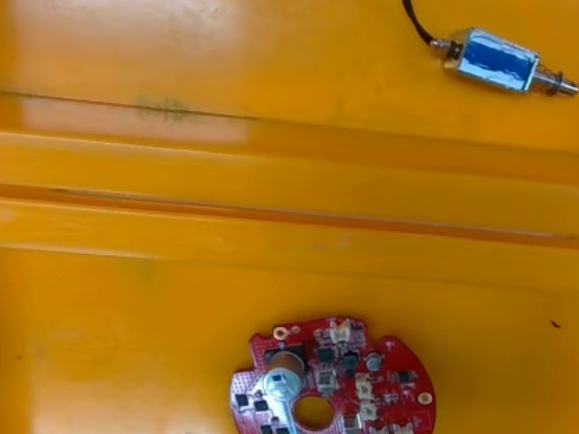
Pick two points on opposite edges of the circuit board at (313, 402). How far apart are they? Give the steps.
Actual span ≈ 9.2 cm
Opposite edges: (230, 398), (435, 409)
Span in the image = √((435 − 230)² + (409 − 398)²) = 205 px
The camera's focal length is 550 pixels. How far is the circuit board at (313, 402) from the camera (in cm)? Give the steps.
Distance from the camera = focal length × actual span / span in the image = 550 × 9.2 / 205 = 24.7 cm
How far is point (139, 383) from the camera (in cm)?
24.4
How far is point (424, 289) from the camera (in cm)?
23.7
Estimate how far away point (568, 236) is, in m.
0.166
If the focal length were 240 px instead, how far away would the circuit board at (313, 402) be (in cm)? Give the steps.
Distance from the camera = focal length × actual span / span in the image = 240 × 9.2 / 205 = 10.8 cm
